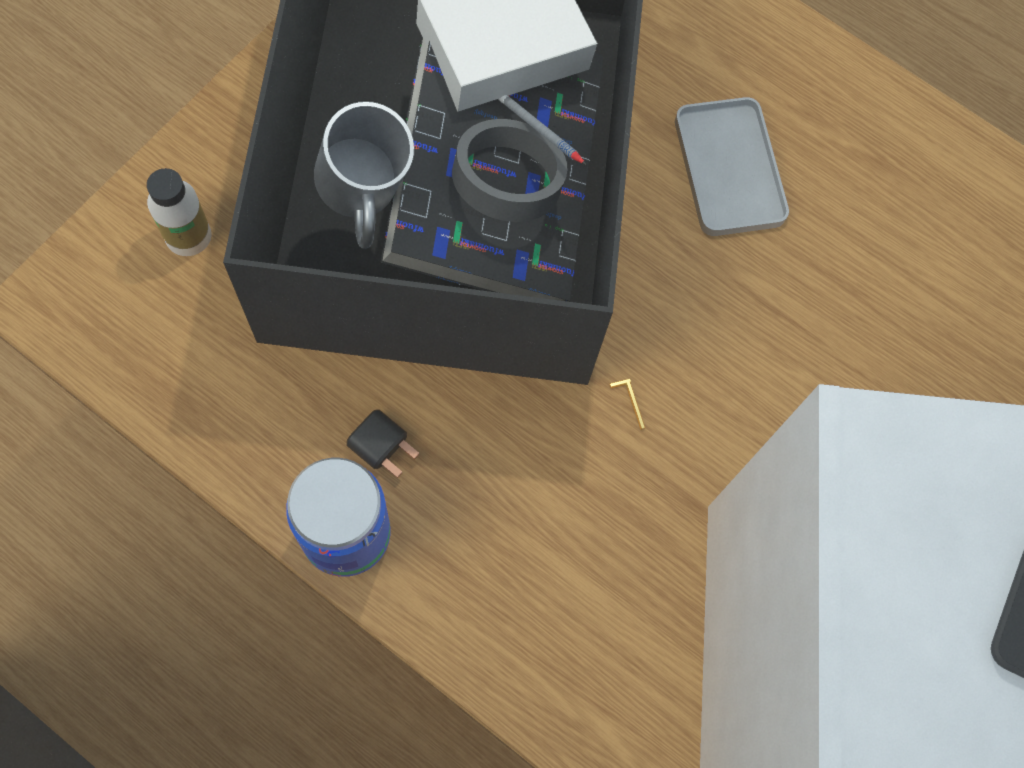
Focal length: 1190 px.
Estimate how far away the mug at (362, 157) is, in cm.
101.6
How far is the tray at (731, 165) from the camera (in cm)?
117.6
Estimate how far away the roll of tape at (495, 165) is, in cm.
97.6
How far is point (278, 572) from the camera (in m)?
1.631
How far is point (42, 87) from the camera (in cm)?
185.9
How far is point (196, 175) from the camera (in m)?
1.116
